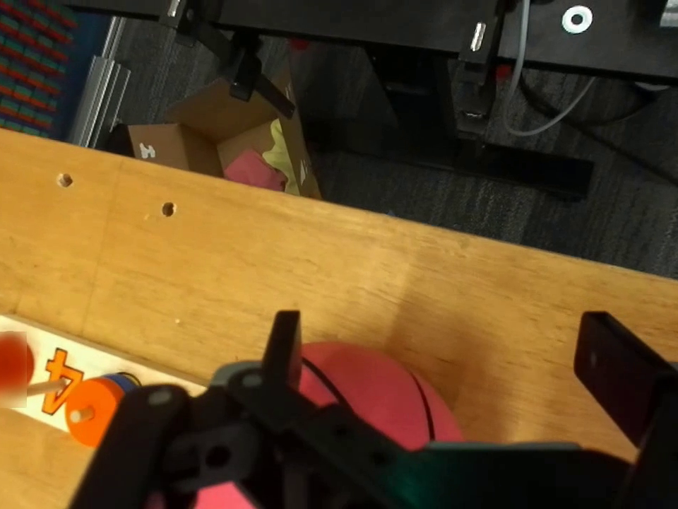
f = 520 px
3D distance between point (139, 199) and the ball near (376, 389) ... 0.21 metres
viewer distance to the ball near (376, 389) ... 0.19 metres
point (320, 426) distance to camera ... 0.09 metres
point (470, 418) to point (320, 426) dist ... 0.19 metres
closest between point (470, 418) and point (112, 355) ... Point (470, 418)
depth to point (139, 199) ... 0.32 metres
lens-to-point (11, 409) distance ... 0.34 metres
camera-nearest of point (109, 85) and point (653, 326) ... Point (653, 326)
